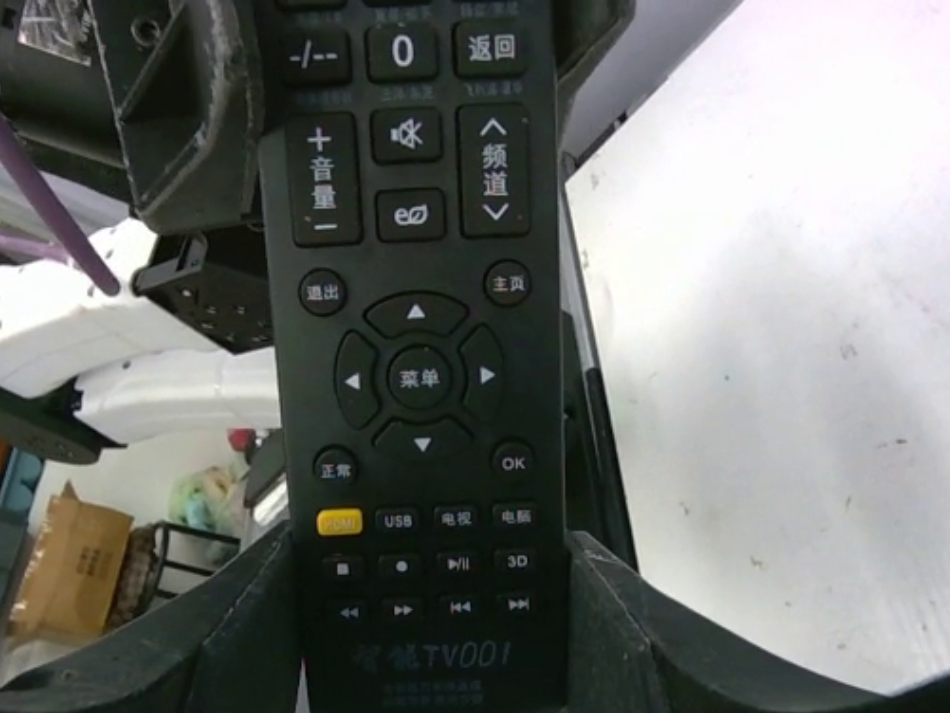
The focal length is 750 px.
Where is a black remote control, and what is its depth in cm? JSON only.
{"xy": [410, 190], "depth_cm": 11.8}
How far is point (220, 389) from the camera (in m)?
0.430
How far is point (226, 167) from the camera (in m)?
0.132
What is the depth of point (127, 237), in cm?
33.6
